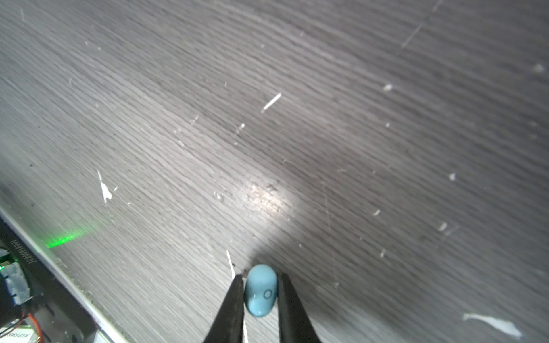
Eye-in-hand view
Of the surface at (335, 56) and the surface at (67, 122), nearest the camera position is the surface at (335, 56).
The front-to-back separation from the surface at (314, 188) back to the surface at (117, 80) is two centimetres.
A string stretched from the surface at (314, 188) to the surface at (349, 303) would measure five centimetres.
